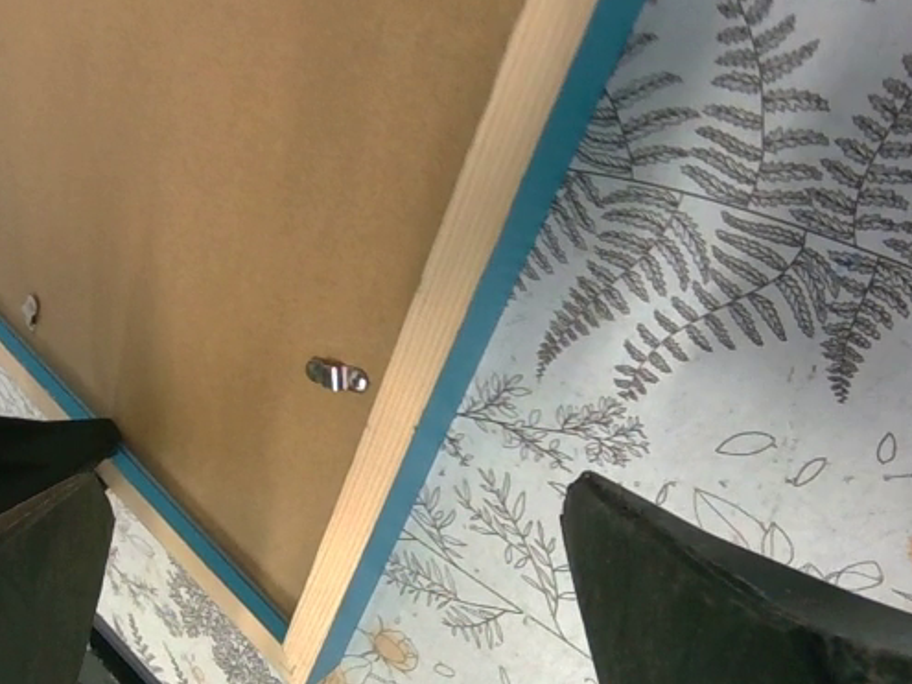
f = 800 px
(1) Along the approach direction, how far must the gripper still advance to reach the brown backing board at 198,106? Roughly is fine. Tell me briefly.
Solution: About 14 centimetres, forward only.
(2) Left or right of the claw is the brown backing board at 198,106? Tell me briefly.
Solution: Looks like left.
